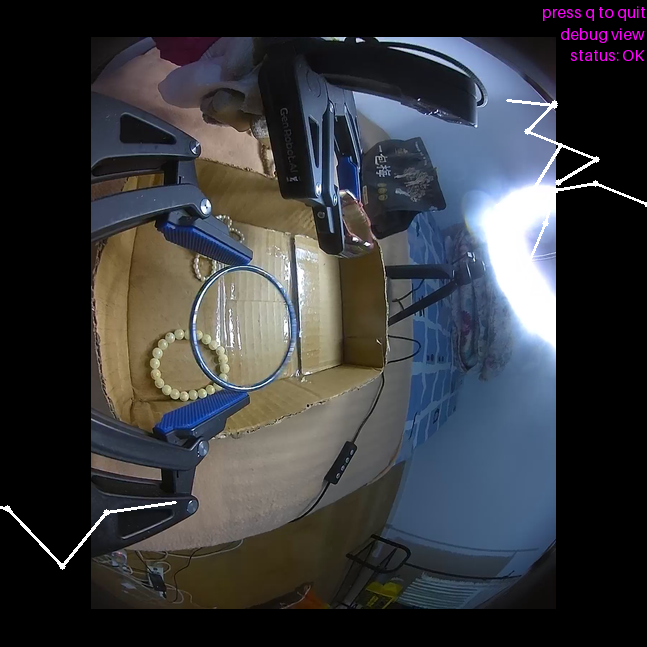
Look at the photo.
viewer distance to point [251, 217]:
188 mm
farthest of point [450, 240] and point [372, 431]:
Point [450, 240]
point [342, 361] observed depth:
282 mm
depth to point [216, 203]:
155 mm
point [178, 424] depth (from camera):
63 mm
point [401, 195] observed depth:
303 mm
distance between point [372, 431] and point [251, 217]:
373 mm
